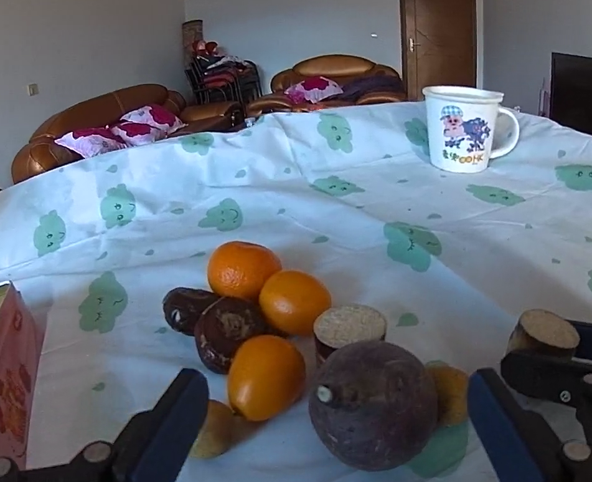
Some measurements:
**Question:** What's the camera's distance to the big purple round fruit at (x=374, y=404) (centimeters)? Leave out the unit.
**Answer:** 11.3

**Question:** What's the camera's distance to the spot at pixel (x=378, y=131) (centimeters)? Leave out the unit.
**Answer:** 48.7

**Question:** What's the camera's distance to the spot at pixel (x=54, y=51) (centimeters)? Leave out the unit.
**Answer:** 234.7

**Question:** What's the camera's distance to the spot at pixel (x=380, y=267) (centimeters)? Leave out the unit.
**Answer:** 26.1

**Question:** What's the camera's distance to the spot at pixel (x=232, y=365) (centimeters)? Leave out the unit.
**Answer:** 16.3

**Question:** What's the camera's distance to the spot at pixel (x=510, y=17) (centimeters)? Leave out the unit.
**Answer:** 276.3

